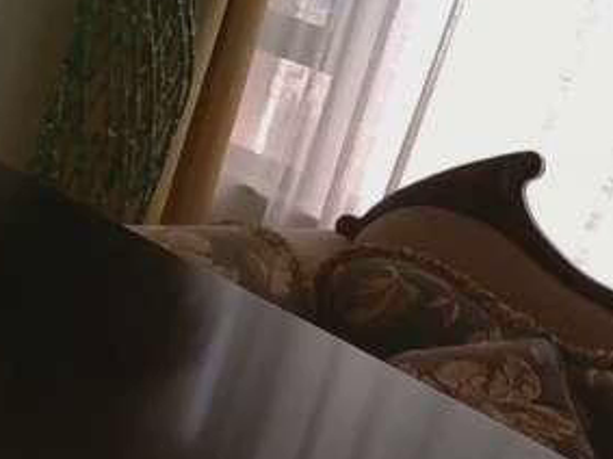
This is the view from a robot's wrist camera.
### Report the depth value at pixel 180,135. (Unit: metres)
2.70

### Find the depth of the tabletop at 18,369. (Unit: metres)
0.31

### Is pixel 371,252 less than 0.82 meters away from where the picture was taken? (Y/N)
N

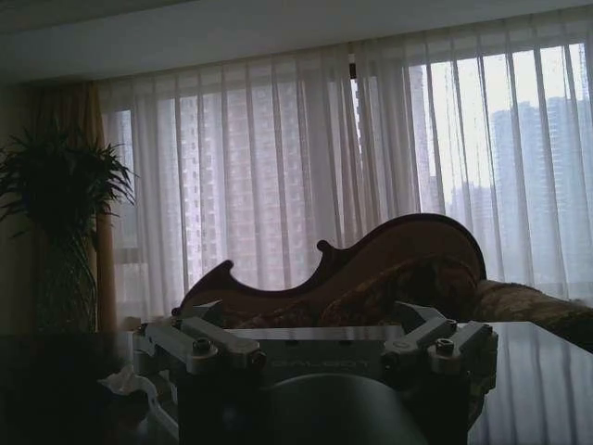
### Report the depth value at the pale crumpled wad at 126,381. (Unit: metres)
0.44

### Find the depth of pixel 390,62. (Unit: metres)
2.56

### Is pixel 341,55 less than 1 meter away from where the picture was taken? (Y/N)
N

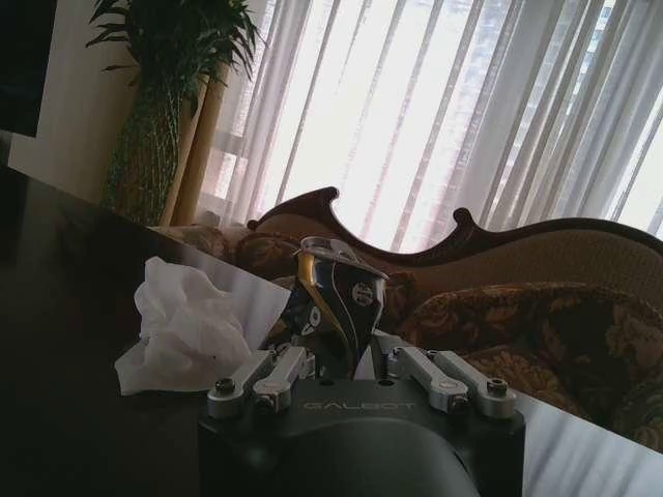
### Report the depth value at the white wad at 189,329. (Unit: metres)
0.25

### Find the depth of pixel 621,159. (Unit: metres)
1.87

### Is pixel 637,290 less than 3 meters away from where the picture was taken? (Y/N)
Y

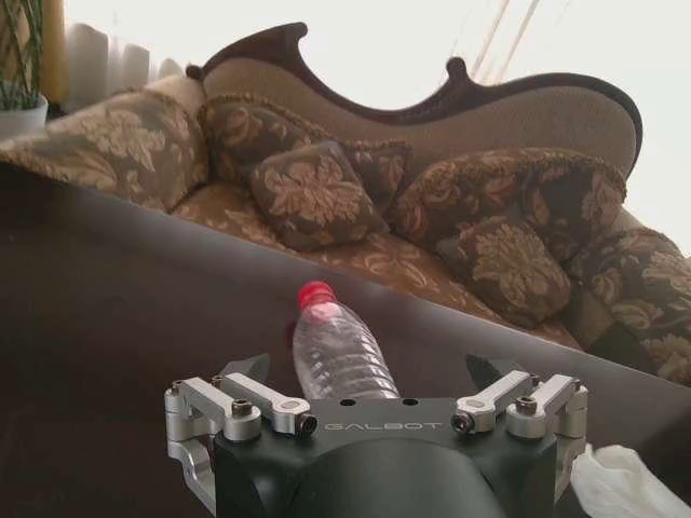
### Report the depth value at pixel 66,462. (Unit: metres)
0.24

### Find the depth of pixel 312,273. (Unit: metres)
0.46

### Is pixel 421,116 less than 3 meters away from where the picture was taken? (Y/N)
Y

